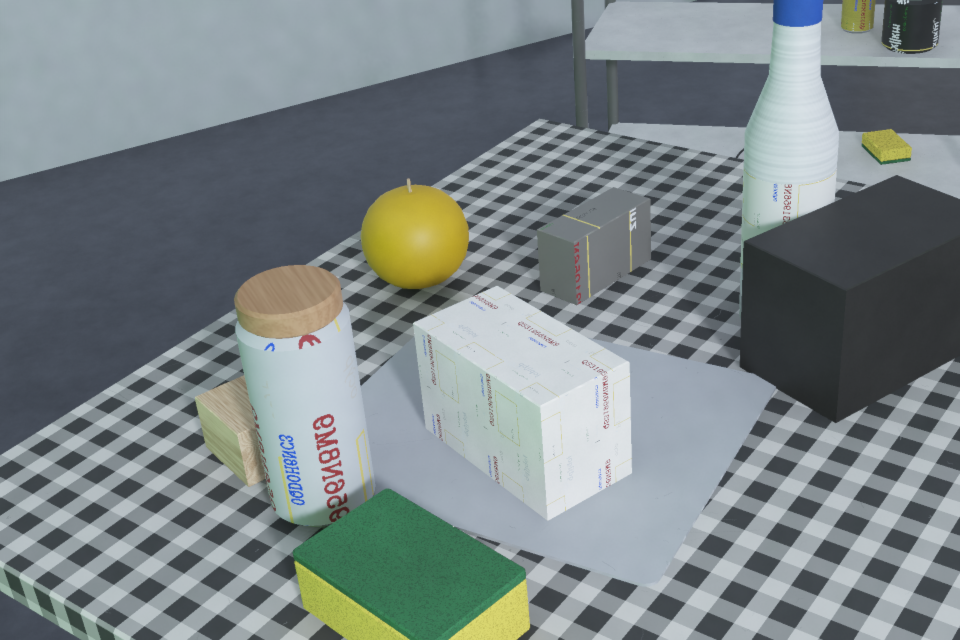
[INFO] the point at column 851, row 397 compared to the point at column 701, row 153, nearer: point at column 851, row 397
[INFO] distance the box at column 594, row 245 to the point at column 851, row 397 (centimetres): 22.7
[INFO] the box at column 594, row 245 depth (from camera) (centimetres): 93.1
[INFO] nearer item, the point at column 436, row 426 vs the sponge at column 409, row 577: sponge at column 409, row 577
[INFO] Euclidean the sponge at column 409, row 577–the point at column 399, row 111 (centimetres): 280.2
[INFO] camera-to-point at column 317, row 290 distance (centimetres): 68.6
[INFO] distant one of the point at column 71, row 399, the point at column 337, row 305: point at column 71, row 399
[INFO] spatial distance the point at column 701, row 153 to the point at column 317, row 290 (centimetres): 56.3
